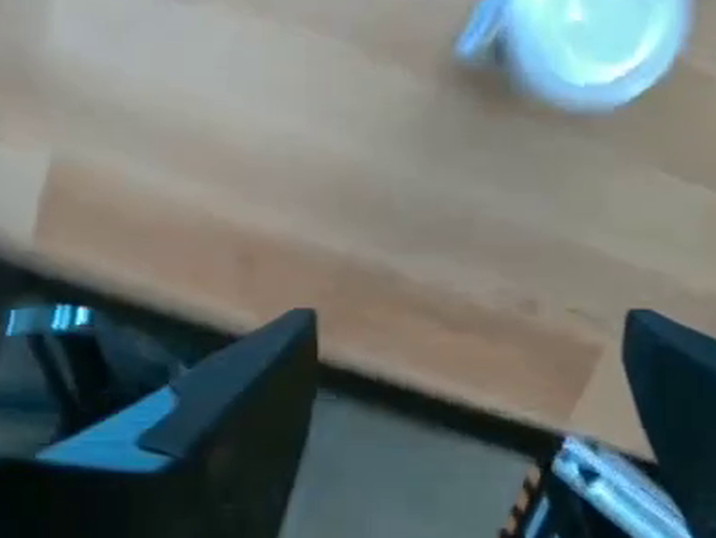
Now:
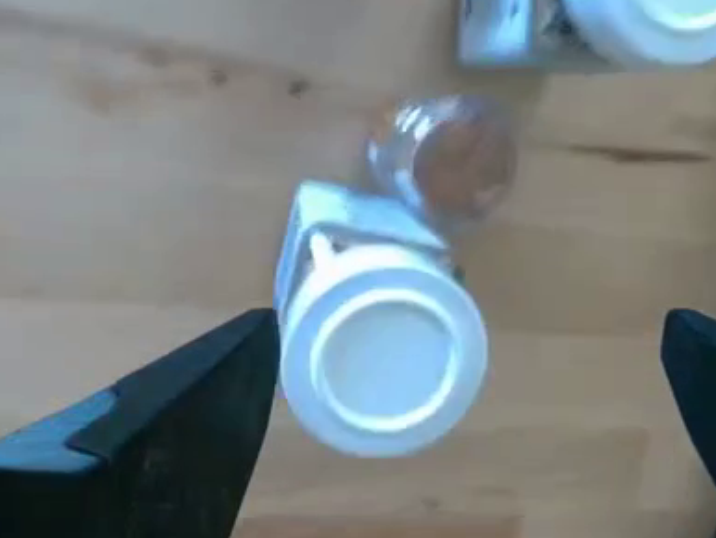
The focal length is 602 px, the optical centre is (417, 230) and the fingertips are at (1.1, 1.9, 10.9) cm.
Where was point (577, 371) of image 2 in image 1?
[696, 228]
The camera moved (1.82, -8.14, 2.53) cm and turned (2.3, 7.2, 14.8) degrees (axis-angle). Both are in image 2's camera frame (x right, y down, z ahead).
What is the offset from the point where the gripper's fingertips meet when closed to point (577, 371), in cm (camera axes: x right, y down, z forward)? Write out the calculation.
Same point in image 1: (696, 228)
Lens distortion: small
Corrected for the turn = (696, 228) rotated by (-2.3, -7.2, -14.8) degrees = (603, 193)
Shift in y = 193 - 371 = -178 px
Pixels from centre = 193 - 230 = -37 px
Depth = (focal length × move down - pixels from centre × move ahead) / shift = (602 × (-8.14) - (-37) × 2.53) / (-178) = (-4900.28 - (-93.61)) / (-178) = -4806.67 / (-178) = 27.0 cm
Right of the camera = (x - centre x) × depth / focal length = (577 - 417) × 27.0 / 602 = 7.2 cm
Down from the camera = (y - centre y) × depth / focal length = (371 - 230) × 27.0 / 602 = 6.3 cm
From the fingertips = (right, down, depth) - fingertips = (7.2, 6.3, 27.0) - (1.1, 1.9, 10.9) = (6.1, 4.4, 16.1) cm
Is that point where the fingertips would close? no
